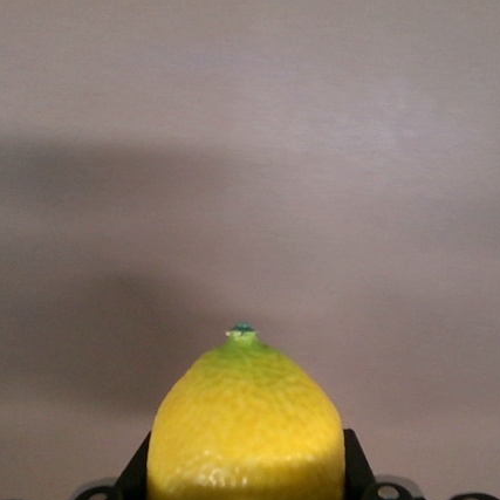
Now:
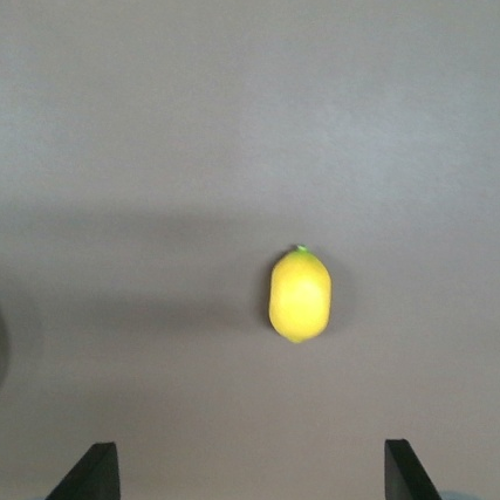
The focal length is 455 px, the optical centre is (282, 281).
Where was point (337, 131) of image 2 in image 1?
[407, 136]
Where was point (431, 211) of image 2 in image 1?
out of view
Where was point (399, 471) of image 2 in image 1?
on the gripper
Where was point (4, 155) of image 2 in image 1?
out of view
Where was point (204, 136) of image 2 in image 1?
[160, 131]
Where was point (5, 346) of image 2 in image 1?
out of view
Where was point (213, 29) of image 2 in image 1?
out of view
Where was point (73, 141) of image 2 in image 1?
out of view
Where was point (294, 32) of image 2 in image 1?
out of view
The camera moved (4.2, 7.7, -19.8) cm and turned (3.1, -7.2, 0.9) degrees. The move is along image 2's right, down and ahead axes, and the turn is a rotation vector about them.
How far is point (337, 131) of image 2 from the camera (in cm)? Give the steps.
Match in image 1: (407, 136)
Lens distortion: small
Corrected for the turn = (407, 136) rotated by (-3.1, 7.2, -0.9) degrees = (466, 155)
Shift in x = 466 − 337 = 129 px
Pixels from centre = 466 − 282 = 184 px
Depth = (focal length × move right − pixels from centre × move ahead) / shift = (455 × 4.2 − 184 × (-19.8)) / 129 = (1911 − (-3643.2)) / 129 = 5554.2 / 129 = 43.1 cm
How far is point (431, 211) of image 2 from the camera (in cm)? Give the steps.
Match in image 1: out of view, so can't triangulate
Estimated depth ≈ 44.6 cm
